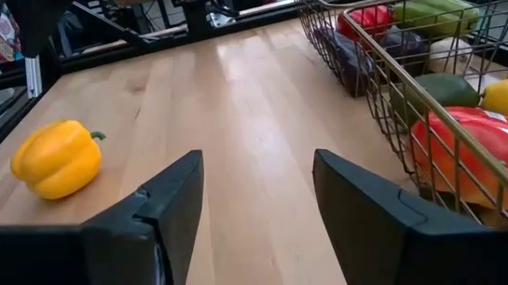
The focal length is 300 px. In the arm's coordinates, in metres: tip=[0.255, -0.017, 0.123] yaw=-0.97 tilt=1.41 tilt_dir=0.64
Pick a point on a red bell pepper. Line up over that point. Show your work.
Red bell pepper: at (499, 130)
Where the gripper would land: below the picture
Offset right in the picture ~ 0.156 m
Offset up in the picture ~ 0.080 m
Picture right, in the arm's axes = (cos(yaw), sin(yaw)) = (cos(-0.97), sin(-0.97)) = (0.565, -0.825)
Picture up, in the arm's axes = (-sin(yaw), cos(yaw)) = (0.825, 0.565)
Move = offset right * picture right + offset up * picture up = 0.156 * (0.565, -0.825) + 0.080 * (0.825, 0.565) = (0.154, -0.083) m
Goal = tip + move = (0.255, -0.017) + (0.154, -0.083) = (0.409, -0.100) m
Distance to move = sqrt(0.154**2 + (-0.083)**2) = 0.175 m
Lined up before moving (within 0.02 m)? 0.175 >= 0.02, so no
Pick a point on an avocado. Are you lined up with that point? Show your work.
Avocado: at (448, 88)
Where the gripper would land: below the picture
Offset right in the picture ~ 0.182 m
Offset up in the picture ~ 0.172 m
Picture right, in the arm's axes = (cos(yaw), sin(yaw)) = (cos(-0.97), sin(-0.97)) = (0.565, -0.825)
Picture up, in the arm's axes = (-sin(yaw), cos(yaw)) = (0.825, 0.565)
Move = offset right * picture right + offset up * picture up = 0.182 * (0.565, -0.825) + 0.172 * (0.825, 0.565) = (0.245, -0.053) m
Goal = tip + move = (0.255, -0.017) + (0.245, -0.053) = (0.500, -0.070) m
Distance to move = sqrt(0.245**2 + (-0.053)**2) = 0.251 m
Lined up (within 0.02 m)? 0.251 >= 0.02, so no
